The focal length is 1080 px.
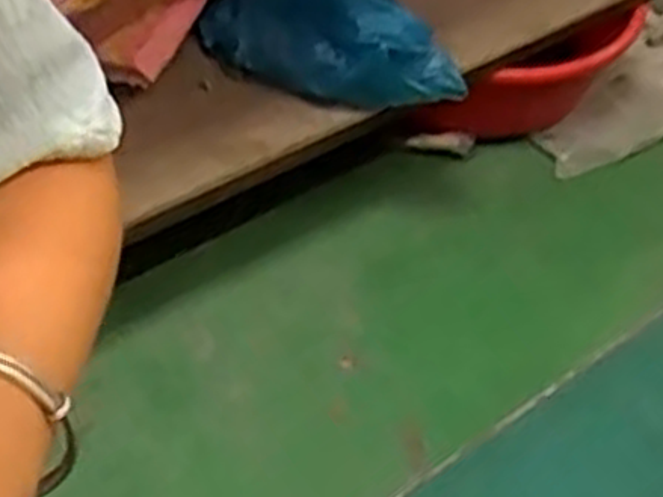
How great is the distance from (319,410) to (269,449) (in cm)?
7.7

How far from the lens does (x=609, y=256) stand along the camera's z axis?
132.6 cm

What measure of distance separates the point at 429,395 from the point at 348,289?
20.3cm

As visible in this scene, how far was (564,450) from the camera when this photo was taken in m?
0.344

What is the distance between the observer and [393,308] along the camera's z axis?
1324 millimetres

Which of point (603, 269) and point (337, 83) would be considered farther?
point (603, 269)

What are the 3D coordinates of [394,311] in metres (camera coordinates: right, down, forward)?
(0.077, 0.078, 1.320)

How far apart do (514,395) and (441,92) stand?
1.108 feet

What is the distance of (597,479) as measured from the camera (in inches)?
13.35

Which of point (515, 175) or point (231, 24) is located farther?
point (515, 175)

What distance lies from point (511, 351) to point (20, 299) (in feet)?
3.242

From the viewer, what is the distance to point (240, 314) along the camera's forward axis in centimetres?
133.5

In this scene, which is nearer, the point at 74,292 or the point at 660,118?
the point at 74,292

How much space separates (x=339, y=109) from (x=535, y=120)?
1.368 feet

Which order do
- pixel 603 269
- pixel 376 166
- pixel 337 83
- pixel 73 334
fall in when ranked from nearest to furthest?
pixel 73 334, pixel 337 83, pixel 603 269, pixel 376 166

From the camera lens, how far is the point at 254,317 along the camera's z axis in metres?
1.333

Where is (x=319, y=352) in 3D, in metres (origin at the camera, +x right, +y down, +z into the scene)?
(-0.015, 0.125, 1.284)

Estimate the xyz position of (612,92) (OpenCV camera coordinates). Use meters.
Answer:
(0.400, -0.222, 1.564)

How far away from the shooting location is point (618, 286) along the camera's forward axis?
127.9 cm

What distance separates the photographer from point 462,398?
1210 millimetres

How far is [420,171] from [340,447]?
42.3 cm

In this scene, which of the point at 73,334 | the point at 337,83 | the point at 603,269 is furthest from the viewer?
the point at 603,269

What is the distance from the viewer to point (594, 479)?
13.36 inches
